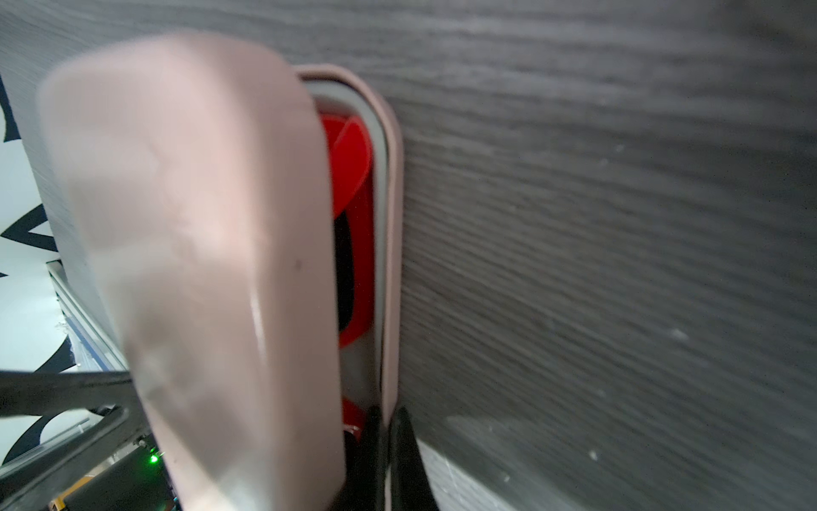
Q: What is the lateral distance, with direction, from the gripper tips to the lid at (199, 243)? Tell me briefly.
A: Taken left-right from the claw, the lid at (199, 243) is located 0.035 metres left.
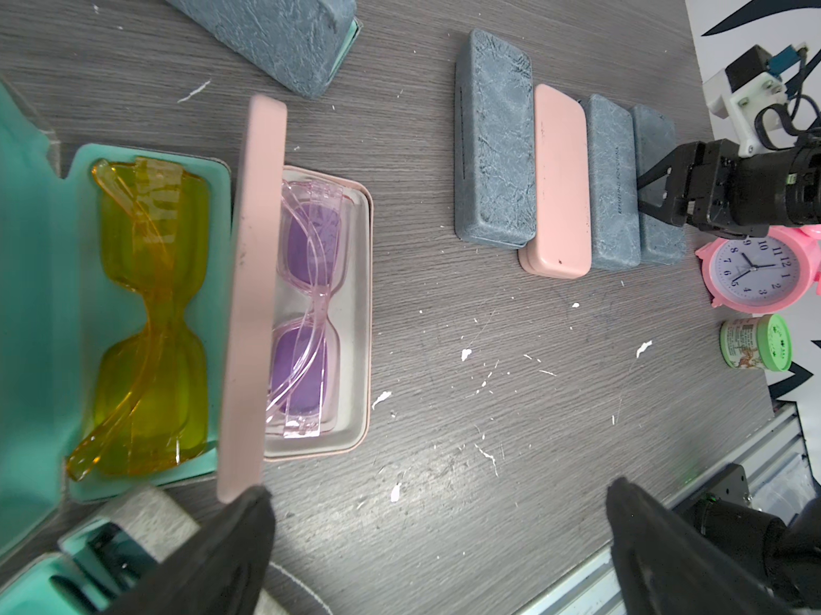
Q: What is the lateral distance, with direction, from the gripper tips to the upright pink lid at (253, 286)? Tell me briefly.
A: Taken left-right from the claw, the upright pink lid at (253, 286) is located 0.073 metres left.
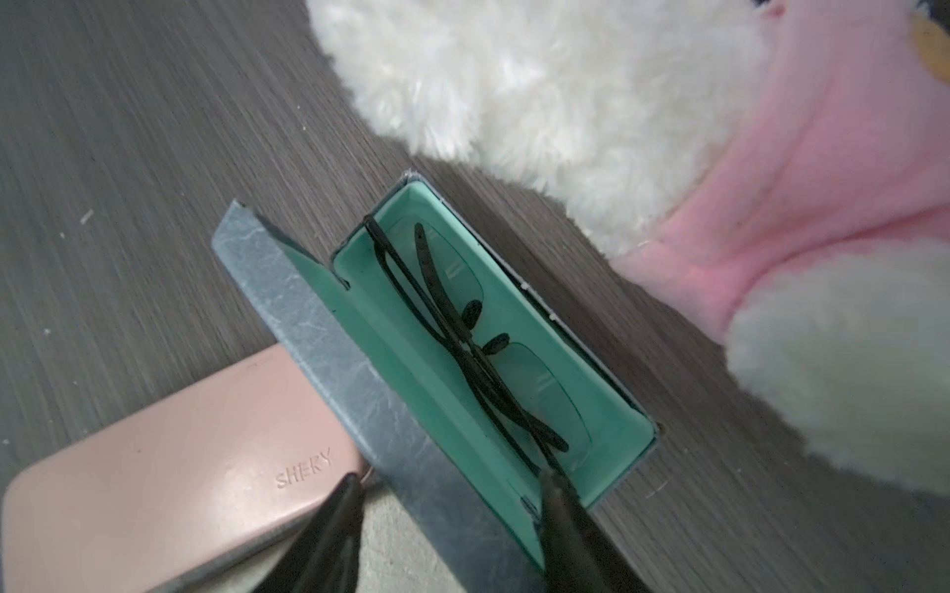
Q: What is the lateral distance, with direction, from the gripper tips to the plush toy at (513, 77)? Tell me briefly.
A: Taken left-right from the claw, the plush toy at (513, 77) is located 0.012 metres right.
